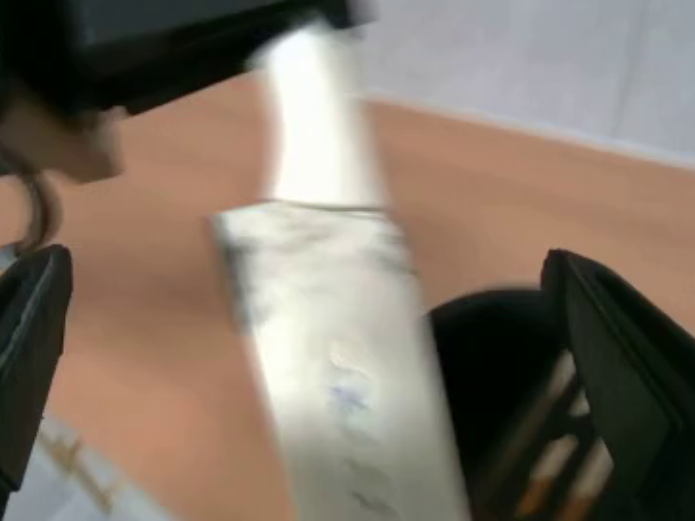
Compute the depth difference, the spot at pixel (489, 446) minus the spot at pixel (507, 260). -39.8 cm
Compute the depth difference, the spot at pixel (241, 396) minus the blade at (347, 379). 42.6 cm
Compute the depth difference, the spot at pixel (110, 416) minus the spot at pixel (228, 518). 8.3 cm
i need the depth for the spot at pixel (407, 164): 84.0 cm
